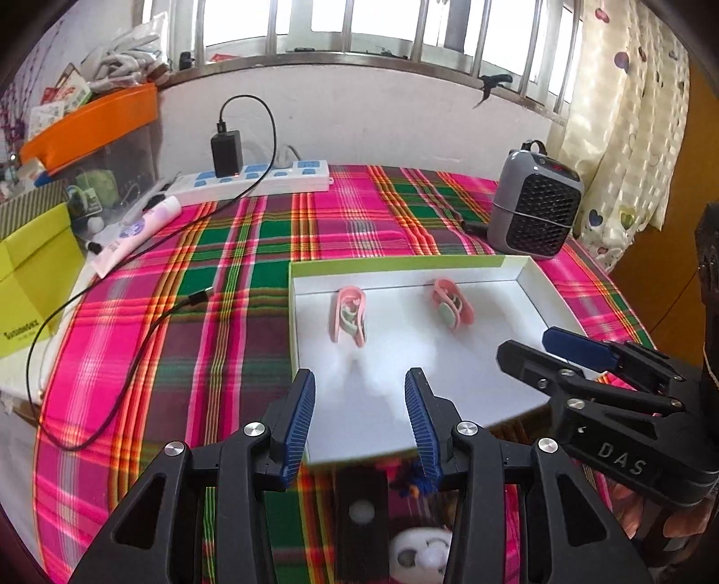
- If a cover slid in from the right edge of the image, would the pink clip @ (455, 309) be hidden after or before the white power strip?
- Before.
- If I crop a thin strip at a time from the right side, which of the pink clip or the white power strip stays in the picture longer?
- The white power strip.
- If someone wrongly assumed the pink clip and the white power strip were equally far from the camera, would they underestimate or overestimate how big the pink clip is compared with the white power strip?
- Overestimate.
